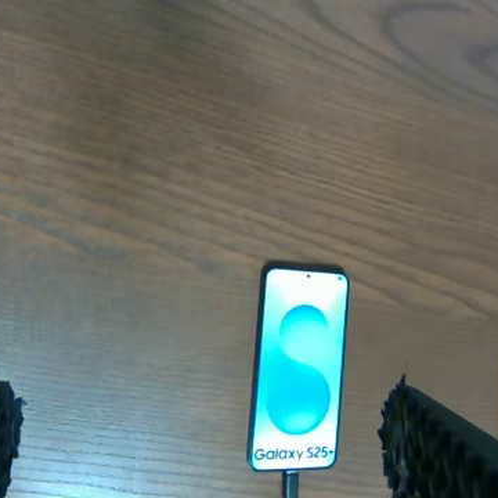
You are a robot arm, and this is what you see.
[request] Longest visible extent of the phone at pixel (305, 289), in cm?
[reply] It's 15.8 centimetres long.
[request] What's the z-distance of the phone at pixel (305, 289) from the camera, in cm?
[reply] 35.5 centimetres.
